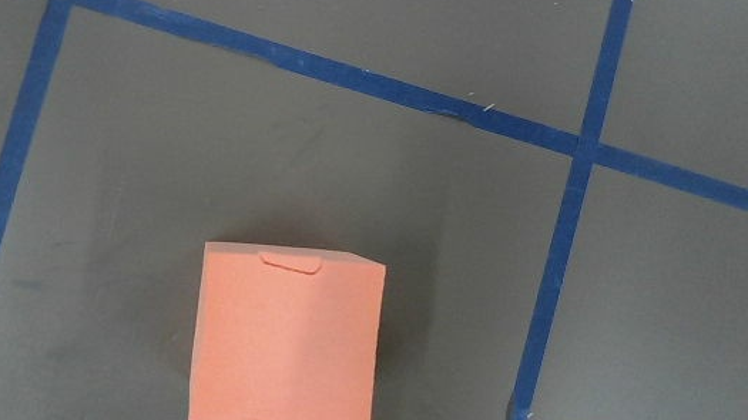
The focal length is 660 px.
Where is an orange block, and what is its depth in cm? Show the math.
Location: (287, 313)
Endpoints: (196, 334), (375, 352)
Span in pixels = √((375 − 196)² + (352 − 334)²) = 180 px
Real span ≈ 6.1 cm
Depth = focal length × real span / span in pixels = 660 × 6.1 / 180 = 22.4 cm
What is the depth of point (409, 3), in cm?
28.6
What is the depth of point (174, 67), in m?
0.274
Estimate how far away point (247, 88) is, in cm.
27.8
